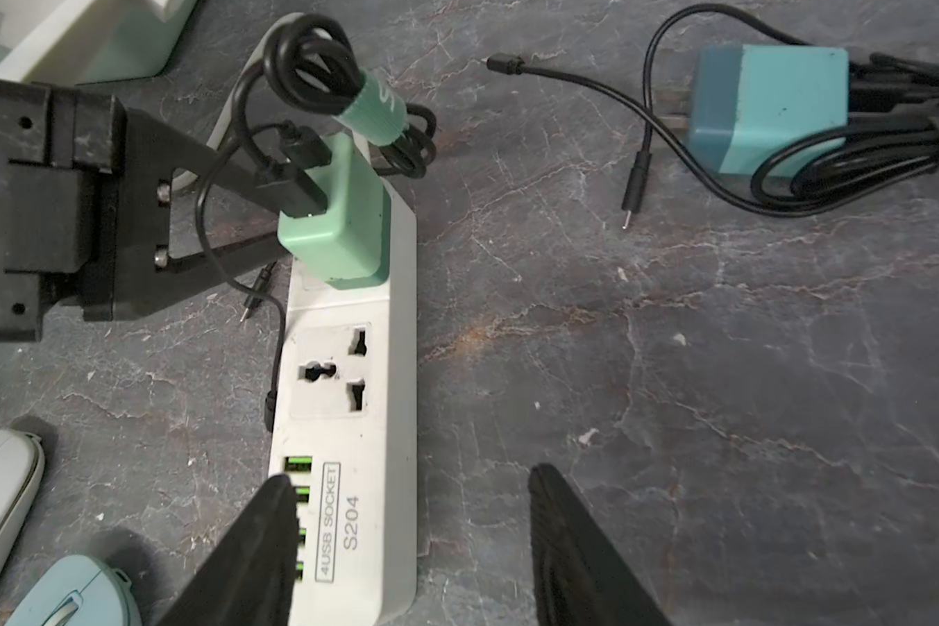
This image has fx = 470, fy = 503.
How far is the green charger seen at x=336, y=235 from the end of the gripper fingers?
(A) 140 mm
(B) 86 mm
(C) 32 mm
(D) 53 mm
(B) 86 mm
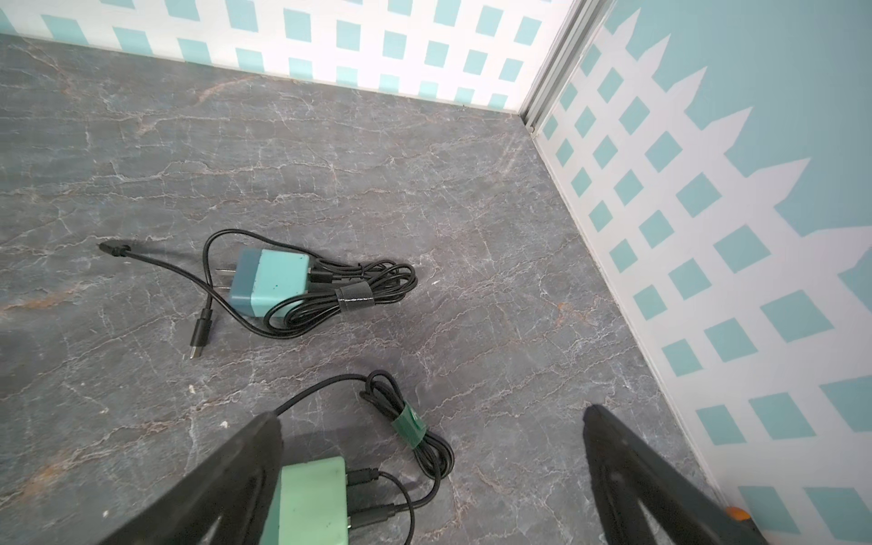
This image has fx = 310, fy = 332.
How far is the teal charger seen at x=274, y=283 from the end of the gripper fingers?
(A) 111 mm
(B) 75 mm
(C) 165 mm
(C) 165 mm
